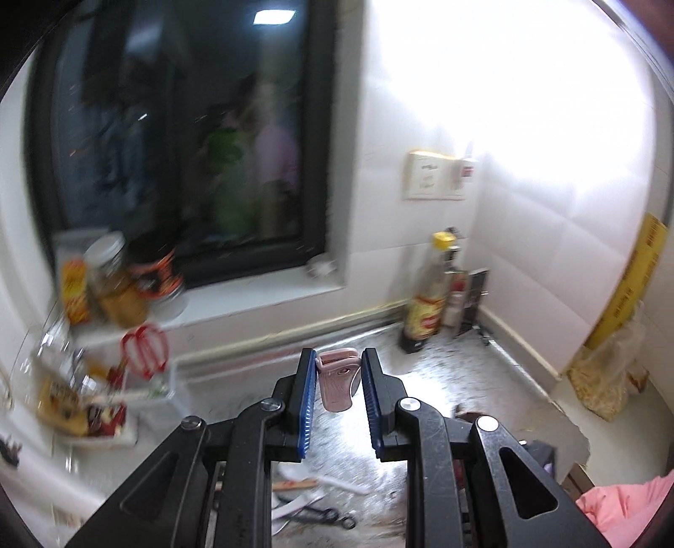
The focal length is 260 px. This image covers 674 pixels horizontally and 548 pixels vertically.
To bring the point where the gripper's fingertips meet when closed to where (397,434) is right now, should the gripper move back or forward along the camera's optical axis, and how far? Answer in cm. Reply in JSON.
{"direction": "back", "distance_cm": 6.0}

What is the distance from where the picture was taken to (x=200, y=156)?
0.367m

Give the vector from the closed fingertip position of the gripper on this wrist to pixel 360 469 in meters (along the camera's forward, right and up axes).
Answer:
(0.185, 0.037, -0.232)

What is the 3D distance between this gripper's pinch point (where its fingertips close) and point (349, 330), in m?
0.408

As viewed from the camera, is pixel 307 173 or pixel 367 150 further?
pixel 307 173

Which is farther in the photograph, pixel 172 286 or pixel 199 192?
pixel 199 192

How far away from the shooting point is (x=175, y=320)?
377 millimetres

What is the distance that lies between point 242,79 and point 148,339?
0.473 metres

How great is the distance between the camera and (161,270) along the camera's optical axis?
32.0cm

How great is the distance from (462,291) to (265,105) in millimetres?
545

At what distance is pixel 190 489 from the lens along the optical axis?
43mm

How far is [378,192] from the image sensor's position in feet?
1.301

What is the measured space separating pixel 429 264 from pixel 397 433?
1.298 feet

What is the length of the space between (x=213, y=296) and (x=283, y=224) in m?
0.196

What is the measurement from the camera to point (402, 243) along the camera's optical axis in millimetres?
481

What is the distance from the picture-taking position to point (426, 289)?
1.437 feet

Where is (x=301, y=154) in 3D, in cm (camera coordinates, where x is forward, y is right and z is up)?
(42.1, -6.2, 24.6)

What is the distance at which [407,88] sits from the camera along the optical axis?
0.302 m

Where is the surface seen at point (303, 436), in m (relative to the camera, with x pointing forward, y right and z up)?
(0.071, -0.010, -0.045)

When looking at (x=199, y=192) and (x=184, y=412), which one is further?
(x=199, y=192)

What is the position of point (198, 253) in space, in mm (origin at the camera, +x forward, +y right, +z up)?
(448, -267, 69)

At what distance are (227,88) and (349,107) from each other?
0.219 metres

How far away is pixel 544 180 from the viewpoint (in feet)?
1.129

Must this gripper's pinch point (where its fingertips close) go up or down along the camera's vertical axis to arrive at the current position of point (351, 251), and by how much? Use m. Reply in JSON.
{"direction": "up", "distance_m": 0.101}

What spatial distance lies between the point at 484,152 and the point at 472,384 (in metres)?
0.489
